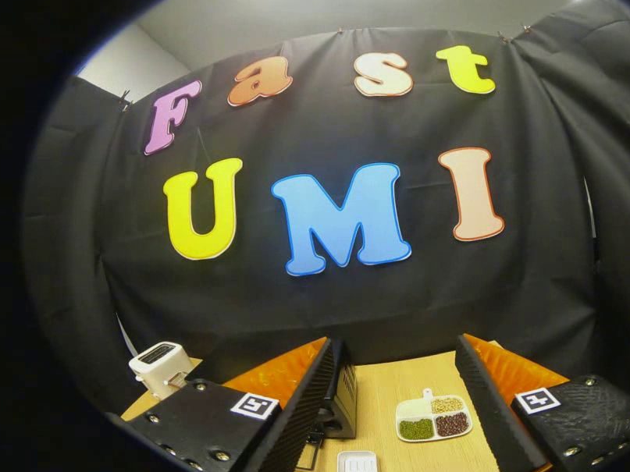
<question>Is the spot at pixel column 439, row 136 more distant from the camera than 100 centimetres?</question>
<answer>No</answer>
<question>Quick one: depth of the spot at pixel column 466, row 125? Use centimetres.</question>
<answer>~57.4 centimetres</answer>
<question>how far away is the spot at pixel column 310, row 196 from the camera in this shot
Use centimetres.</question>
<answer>~66.7 centimetres</answer>
